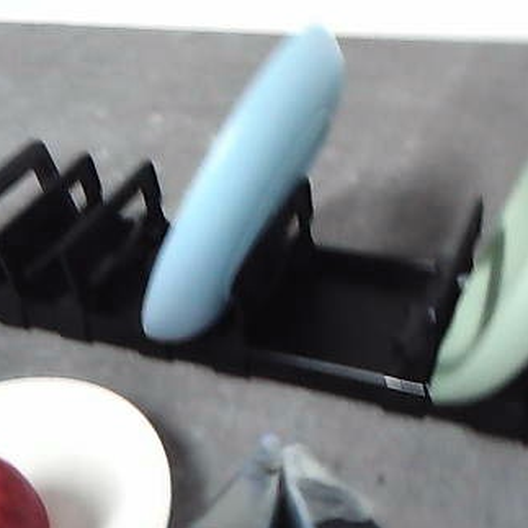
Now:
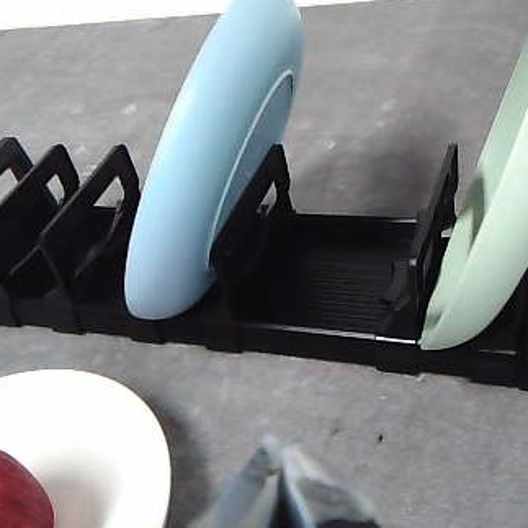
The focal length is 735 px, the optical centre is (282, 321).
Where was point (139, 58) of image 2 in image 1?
[168, 68]
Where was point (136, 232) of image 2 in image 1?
[164, 257]
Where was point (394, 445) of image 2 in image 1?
[394, 488]
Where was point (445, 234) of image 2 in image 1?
[460, 281]
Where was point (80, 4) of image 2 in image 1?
[114, 7]
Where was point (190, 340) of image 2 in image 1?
[197, 359]
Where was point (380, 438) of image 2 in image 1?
[380, 480]
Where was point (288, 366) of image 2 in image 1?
[294, 397]
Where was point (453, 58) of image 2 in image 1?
[480, 103]
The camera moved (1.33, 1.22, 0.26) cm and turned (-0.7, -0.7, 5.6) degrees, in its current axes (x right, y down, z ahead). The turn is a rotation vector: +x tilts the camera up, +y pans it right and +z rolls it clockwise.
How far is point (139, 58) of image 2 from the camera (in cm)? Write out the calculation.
Same point in image 1: (168, 68)
Lens distortion: small
With the camera's turn undone = (168, 68) rotated by (0.7, 0.7, -5.6) degrees = (152, 70)
Disparity in x = 152 - 139 = 13 px
Pixels from centre = 152 - 282 = -130 px
Depth = (focal length * move right - pixels from centre * move ahead) / disparity = (735 * 1.33 - (-130) * 0.26) / 13 = (977.55 - (-33.8)) / 13 = 1011.35 / 13 = 77.8 cm
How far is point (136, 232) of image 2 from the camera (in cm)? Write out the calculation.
Same point in image 1: (164, 257)
Lens distortion: small
With the camera's turn undone = (164, 257) rotated by (0.7, 0.7, -5.6) degrees = (167, 259)
Disparity in x = 167 - 136 = 31 px
Pixels from centre = 167 - 282 = -115 px
Depth = (focal length * move right - pixels from centre * move ahead) / disparity = (735 * 1.33 - (-115) * 0.26) / 31 = (977.55 - (-29.9)) / 31 = 1007.45 / 31 = 32.5 cm
